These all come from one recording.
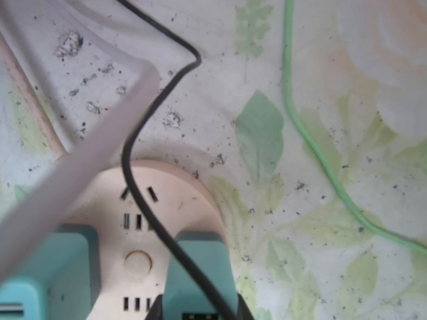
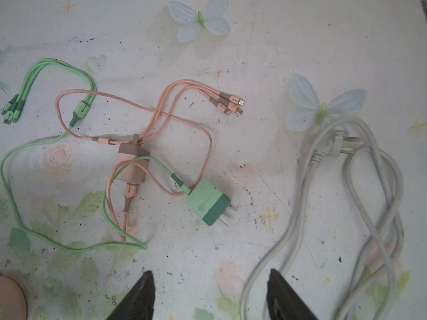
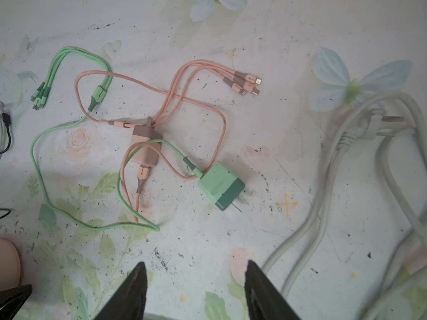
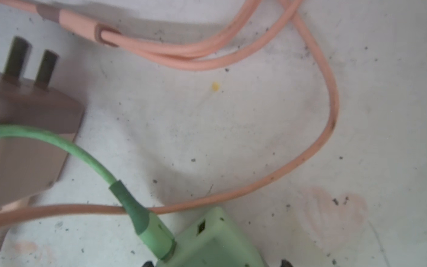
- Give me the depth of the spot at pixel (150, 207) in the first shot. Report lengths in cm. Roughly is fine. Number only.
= 11
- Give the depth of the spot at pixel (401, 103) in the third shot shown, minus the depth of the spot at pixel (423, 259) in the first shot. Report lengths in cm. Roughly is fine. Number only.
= 8
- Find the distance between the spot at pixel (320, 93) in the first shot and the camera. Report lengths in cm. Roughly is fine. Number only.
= 14
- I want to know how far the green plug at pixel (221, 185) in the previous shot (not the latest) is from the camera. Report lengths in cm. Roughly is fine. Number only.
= 21
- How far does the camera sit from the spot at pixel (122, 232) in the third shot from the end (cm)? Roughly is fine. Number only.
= 24
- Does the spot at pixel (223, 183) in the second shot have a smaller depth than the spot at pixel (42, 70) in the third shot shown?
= yep
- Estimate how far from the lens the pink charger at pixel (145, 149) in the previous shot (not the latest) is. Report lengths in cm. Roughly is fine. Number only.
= 22
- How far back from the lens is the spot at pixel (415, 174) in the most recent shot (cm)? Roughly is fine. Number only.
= 10
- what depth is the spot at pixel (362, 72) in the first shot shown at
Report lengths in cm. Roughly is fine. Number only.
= 14
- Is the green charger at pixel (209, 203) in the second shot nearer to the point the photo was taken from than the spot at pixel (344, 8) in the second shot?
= yep
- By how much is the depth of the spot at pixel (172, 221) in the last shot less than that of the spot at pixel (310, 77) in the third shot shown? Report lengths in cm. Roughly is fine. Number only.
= 15
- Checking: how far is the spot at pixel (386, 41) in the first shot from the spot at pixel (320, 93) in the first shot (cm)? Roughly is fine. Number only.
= 5
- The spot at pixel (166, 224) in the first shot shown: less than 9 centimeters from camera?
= nope
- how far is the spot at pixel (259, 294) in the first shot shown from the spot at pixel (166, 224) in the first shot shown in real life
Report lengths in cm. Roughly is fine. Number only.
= 9
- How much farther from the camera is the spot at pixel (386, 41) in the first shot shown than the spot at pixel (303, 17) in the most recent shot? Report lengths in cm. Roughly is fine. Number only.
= 4
